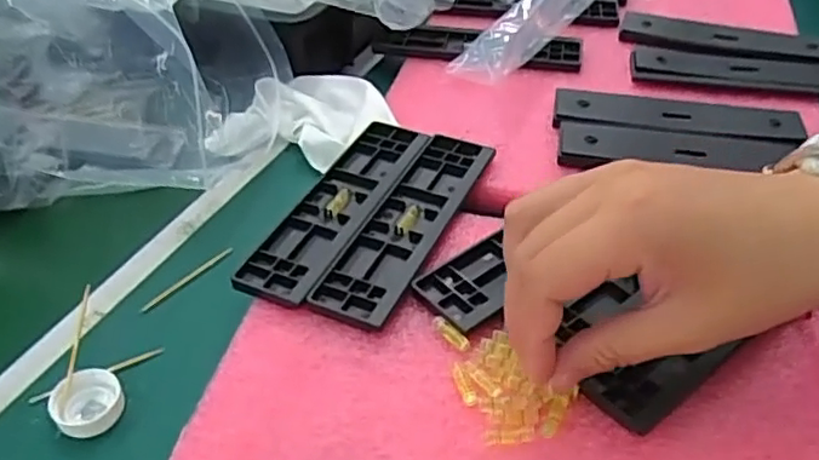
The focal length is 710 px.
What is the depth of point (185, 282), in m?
0.396
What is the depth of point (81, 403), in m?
0.325
